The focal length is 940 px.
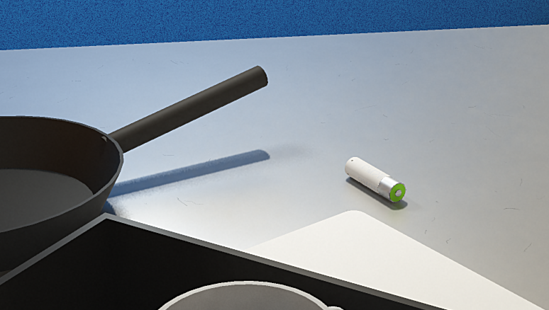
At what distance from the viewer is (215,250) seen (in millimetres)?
575

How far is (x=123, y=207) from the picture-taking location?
799mm

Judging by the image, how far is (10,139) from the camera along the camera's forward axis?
2.856ft

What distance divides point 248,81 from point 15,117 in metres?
0.22

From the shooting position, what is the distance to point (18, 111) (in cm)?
101.2

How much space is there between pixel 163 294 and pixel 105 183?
20.5 centimetres

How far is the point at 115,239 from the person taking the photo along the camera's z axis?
0.62m

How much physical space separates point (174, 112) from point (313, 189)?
14.5cm

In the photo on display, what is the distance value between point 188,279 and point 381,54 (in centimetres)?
64.4

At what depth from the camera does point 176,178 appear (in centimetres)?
85.0

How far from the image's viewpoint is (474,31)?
4.149ft

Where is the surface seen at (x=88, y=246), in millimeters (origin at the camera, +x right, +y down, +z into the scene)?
(-120, 59, 604)

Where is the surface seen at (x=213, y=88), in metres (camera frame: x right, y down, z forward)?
(-0.057, -0.063, 0.878)

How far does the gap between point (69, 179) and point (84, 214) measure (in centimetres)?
13.0

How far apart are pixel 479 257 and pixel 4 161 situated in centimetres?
44.0

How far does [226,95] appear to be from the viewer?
0.88m

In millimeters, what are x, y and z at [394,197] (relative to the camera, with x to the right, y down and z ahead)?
(101, 36, 796)

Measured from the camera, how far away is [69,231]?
2.363ft
